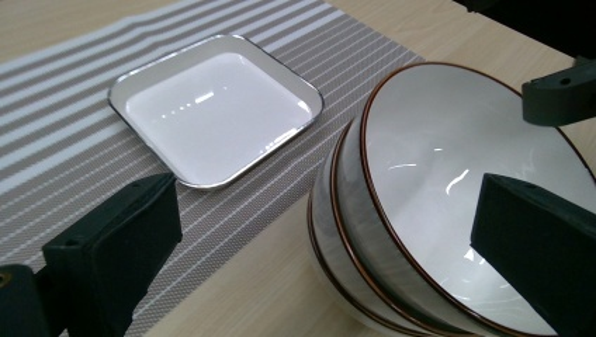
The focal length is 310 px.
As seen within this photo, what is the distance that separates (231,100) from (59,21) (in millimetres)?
236

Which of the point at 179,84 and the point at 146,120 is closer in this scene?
the point at 146,120

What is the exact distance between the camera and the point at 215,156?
25.8cm

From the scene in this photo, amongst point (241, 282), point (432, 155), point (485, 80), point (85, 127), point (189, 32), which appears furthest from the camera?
point (189, 32)

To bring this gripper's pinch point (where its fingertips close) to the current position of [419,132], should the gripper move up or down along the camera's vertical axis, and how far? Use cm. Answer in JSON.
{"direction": "up", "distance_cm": 2.8}

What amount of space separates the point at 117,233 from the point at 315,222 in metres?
0.103

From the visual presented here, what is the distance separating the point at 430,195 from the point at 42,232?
259mm

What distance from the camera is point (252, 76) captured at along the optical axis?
0.318 meters

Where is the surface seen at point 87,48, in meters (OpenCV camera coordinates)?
(-0.225, -0.129, 0.323)

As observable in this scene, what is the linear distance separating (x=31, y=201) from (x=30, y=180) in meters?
0.020

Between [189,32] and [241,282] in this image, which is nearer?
[241,282]

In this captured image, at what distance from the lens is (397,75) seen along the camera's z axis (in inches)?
5.38

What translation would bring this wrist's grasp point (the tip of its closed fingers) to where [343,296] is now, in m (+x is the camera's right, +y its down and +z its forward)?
(0.013, 0.055, 0.034)

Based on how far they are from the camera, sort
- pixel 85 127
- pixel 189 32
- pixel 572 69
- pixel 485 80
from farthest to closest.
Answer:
pixel 189 32 → pixel 85 127 → pixel 485 80 → pixel 572 69

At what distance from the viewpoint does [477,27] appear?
423 mm

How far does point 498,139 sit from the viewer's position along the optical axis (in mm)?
167

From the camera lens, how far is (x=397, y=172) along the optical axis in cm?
17.4

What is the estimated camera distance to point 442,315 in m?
0.104

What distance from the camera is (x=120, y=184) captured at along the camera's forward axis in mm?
237

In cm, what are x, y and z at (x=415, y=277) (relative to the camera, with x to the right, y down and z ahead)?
(3.8, 3.5, 9.9)

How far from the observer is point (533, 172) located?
162mm

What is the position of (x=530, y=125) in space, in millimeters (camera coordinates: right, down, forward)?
(122, -23, 159)

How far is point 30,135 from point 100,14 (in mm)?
189

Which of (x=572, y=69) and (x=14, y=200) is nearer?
(x=572, y=69)

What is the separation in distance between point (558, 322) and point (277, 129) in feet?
0.780

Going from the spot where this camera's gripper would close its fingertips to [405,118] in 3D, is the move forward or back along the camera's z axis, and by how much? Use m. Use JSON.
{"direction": "forward", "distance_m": 0.049}

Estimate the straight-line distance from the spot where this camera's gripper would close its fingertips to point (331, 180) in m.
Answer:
0.023
